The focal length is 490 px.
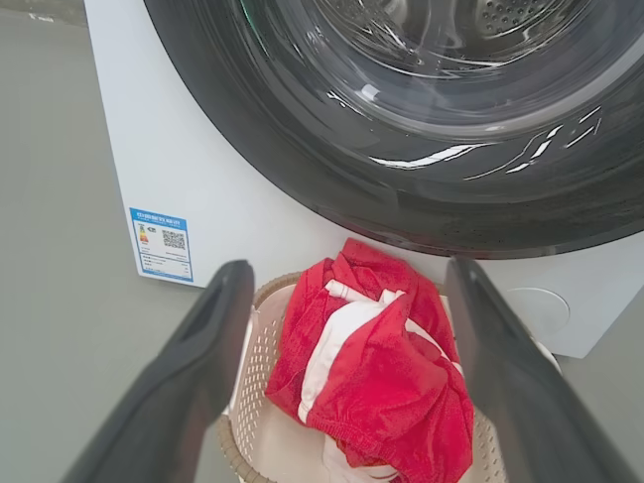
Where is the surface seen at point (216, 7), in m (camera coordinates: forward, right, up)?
(0.363, -0.081, 0.182)

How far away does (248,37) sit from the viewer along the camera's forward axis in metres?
0.378

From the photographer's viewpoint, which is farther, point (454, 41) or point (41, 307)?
point (41, 307)

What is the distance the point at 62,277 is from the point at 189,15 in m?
0.424

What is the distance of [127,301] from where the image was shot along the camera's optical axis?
62.7 centimetres

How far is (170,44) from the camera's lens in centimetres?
38.3

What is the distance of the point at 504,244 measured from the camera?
0.411m

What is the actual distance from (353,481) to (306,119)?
328 mm

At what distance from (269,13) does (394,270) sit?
11.02 inches

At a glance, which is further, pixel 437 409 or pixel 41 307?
pixel 41 307

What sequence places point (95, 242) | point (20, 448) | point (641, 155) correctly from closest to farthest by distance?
point (641, 155)
point (20, 448)
point (95, 242)

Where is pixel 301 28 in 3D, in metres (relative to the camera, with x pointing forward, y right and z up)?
(0.399, -0.017, 0.182)

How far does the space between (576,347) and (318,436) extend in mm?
334

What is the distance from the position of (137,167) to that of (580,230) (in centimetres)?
43.1

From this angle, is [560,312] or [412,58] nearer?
[412,58]

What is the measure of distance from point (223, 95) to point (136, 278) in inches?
13.55

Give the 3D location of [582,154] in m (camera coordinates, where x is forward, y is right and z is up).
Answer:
(0.378, 0.214, 0.071)

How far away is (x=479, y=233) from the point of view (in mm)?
423

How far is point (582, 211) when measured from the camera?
385mm

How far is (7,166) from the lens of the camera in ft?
2.594

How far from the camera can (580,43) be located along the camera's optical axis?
36.5cm

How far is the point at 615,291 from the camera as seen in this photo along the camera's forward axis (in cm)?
52.0

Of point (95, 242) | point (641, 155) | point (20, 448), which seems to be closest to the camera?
point (641, 155)
